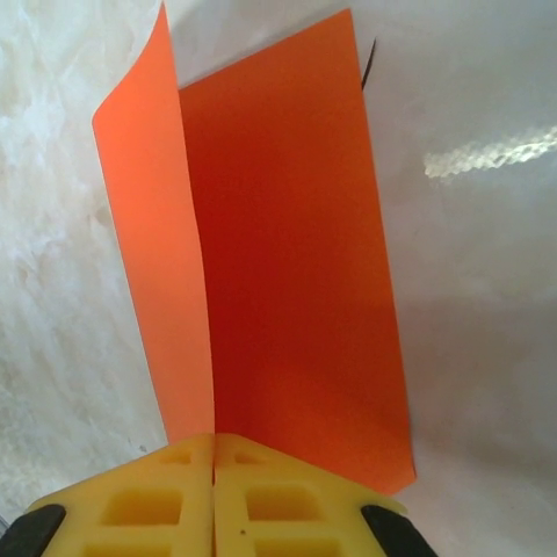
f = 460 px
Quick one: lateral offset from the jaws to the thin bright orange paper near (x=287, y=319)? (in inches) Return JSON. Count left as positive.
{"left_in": -0.7}
